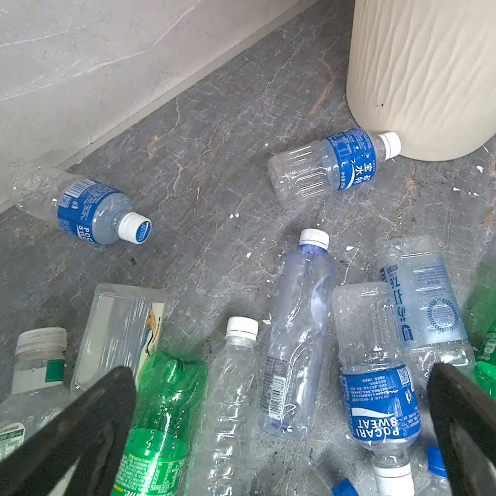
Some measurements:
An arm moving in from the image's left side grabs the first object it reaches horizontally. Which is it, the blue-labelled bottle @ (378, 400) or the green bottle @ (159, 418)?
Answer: the green bottle
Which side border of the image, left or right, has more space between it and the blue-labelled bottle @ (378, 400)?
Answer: left
